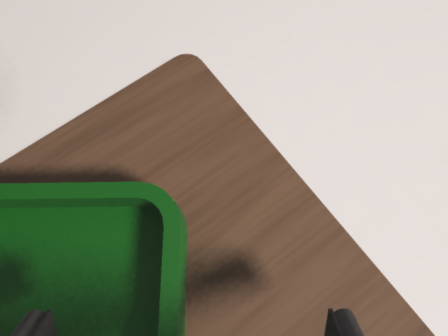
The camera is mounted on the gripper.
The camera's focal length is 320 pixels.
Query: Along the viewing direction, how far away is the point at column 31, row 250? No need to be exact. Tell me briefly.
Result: I'd say 6 inches.
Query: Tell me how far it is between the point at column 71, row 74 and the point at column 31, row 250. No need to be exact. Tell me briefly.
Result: That's roughly 4 inches.
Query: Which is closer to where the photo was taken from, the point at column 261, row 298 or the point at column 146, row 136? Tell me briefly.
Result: The point at column 261, row 298 is nearer.
